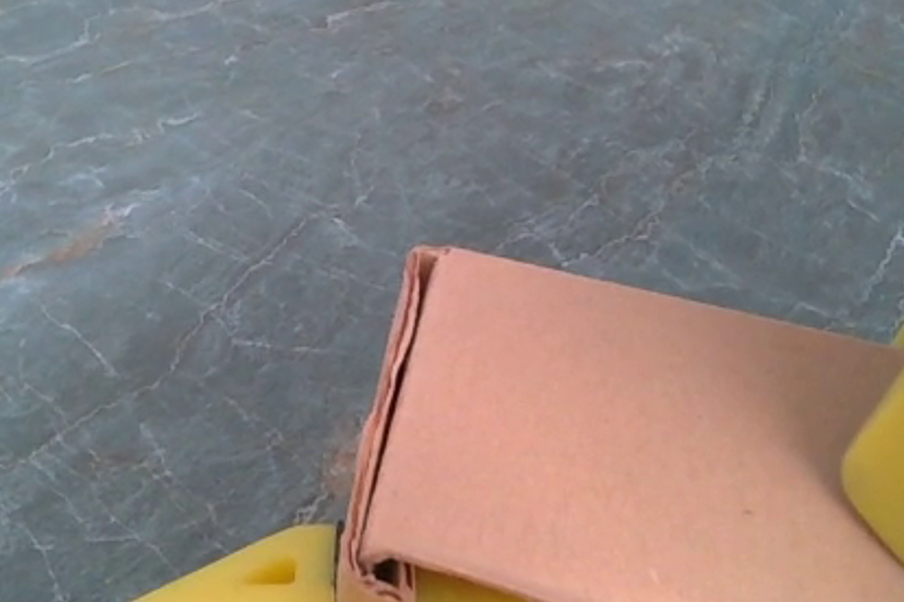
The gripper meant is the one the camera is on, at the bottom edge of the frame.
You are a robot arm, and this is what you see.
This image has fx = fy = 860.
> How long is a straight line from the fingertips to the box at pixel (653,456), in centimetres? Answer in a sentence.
Right now, the box at pixel (653,456) is 4 cm from the gripper tips.
